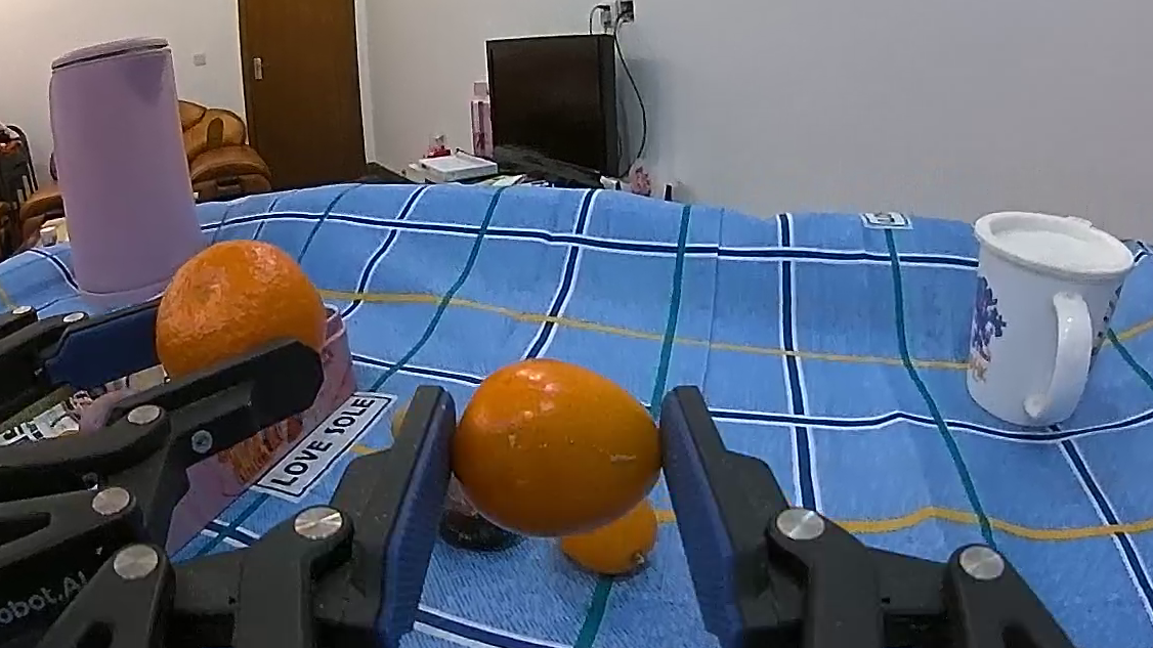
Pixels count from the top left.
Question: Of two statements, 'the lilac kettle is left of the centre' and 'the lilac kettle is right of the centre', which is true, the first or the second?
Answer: the first

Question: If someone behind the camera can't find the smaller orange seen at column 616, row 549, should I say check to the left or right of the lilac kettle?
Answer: right

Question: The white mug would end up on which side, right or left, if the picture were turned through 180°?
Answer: left

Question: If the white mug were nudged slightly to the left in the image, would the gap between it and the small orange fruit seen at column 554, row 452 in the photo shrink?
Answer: yes

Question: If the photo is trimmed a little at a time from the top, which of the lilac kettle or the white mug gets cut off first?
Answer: the lilac kettle

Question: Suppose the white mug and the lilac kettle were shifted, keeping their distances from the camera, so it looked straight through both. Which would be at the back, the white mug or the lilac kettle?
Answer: the lilac kettle

